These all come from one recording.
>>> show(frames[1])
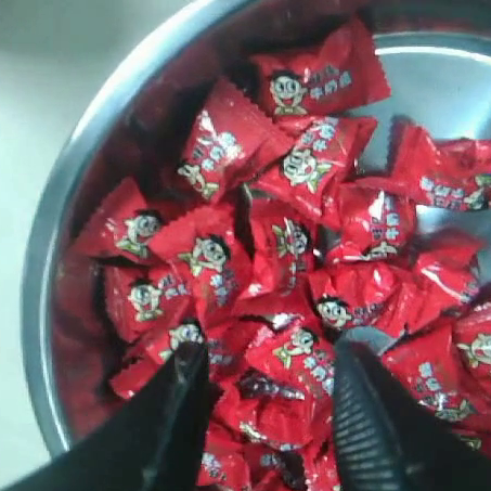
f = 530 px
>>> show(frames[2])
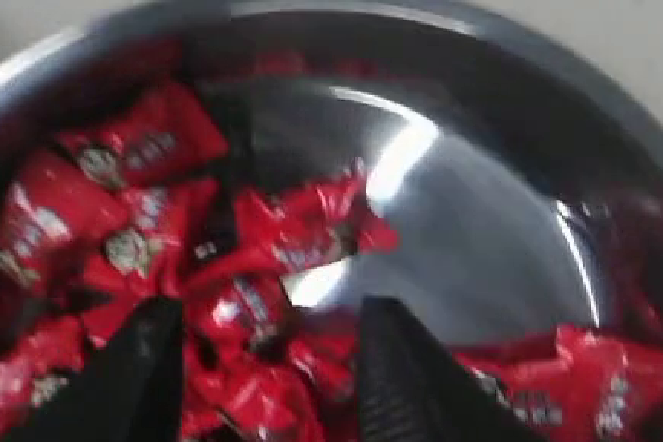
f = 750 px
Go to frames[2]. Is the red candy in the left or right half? left
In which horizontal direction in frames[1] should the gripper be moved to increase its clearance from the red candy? left
